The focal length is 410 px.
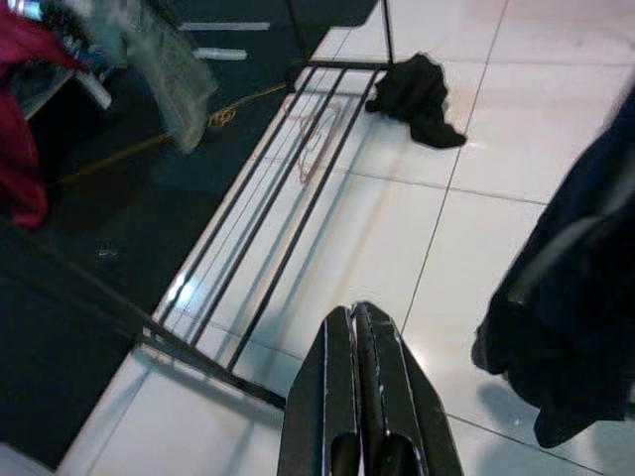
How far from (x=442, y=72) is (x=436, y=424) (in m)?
1.296

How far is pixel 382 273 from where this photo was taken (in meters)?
0.997

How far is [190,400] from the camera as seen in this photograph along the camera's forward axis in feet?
3.089

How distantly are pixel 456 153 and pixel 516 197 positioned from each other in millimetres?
218

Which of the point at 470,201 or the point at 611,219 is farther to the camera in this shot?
the point at 470,201

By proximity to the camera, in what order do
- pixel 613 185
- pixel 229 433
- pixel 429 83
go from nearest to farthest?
1. pixel 613 185
2. pixel 229 433
3. pixel 429 83

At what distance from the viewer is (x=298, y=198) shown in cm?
118.6

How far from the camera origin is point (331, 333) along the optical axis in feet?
0.312

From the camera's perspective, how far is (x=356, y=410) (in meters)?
0.074

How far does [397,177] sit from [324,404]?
112.0cm

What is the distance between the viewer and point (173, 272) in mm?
1131

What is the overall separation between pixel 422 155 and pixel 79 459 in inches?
45.80

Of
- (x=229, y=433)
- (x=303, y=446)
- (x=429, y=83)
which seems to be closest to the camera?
(x=303, y=446)

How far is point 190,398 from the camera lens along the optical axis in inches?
37.17

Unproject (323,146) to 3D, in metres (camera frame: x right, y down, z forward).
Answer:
(0.008, -0.288, 1.265)

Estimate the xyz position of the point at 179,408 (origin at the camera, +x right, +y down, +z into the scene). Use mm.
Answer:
(-333, 398, 936)

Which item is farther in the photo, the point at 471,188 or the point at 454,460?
the point at 471,188

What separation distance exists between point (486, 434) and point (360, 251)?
19.31 inches

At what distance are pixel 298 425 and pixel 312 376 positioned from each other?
12 millimetres

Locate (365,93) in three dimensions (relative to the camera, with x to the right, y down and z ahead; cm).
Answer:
(13.1, -42.7, 118.9)

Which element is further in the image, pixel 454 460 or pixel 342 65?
pixel 342 65

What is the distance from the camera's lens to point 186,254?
1.154m

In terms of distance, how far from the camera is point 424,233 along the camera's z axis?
1.030m
